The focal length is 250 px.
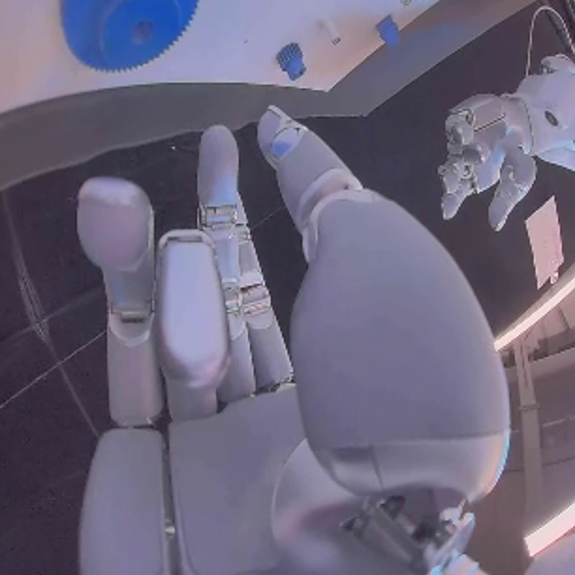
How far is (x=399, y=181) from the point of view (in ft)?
2.82

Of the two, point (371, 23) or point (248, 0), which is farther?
point (371, 23)

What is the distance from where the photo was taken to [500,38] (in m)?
0.38

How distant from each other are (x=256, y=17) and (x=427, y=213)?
3.083 feet

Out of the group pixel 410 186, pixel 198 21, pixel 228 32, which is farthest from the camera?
pixel 410 186

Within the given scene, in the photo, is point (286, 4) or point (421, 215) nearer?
point (286, 4)

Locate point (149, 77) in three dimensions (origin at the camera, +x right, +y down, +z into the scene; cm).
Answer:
(-8.9, -10.1, 12.2)

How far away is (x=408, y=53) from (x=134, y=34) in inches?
17.41

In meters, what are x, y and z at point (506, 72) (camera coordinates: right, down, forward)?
(0.579, -0.430, 0.403)

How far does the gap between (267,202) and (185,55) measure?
2.381 feet

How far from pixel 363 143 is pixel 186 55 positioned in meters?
0.87

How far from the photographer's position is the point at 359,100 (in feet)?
1.54

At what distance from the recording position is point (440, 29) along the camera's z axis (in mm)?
270

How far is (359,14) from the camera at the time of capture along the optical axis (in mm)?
167

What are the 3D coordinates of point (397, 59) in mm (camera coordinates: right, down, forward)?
(186, -304, 327)

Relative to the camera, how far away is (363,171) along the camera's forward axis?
874mm

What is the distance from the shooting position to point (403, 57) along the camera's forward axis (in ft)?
1.08

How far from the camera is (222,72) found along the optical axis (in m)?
0.16

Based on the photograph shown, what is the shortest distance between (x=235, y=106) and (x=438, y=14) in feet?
0.96

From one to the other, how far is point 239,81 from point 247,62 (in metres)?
0.02

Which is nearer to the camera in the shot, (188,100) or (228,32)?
(228,32)

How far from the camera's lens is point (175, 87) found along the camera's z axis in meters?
0.15

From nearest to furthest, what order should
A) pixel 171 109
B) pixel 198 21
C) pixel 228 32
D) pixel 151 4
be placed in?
1. pixel 151 4
2. pixel 198 21
3. pixel 228 32
4. pixel 171 109
